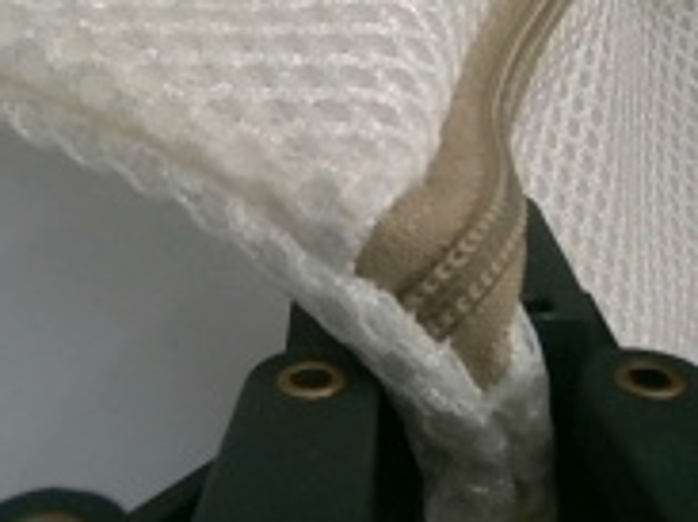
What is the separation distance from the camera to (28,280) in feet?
0.359

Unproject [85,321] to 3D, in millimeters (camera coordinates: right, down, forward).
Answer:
(-35, 8, 110)

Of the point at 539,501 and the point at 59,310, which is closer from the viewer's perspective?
the point at 539,501

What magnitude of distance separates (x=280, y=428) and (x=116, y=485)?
0.047 meters

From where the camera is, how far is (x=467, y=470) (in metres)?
0.076

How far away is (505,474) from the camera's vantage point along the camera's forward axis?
7.6 cm

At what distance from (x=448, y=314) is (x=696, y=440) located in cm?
2.3

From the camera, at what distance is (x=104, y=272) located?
11.5 cm

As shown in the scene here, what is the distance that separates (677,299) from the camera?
14.4 cm

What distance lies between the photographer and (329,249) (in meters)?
0.075

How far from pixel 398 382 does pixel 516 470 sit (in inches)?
0.53

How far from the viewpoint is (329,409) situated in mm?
68

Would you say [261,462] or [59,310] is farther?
[59,310]

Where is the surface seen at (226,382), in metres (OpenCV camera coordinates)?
(-0.015, 0.015, 0.105)

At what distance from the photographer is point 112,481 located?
10.3 centimetres

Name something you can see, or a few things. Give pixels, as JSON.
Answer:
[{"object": "beige zipper", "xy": [532, 32]}]

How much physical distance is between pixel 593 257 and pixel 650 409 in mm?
62
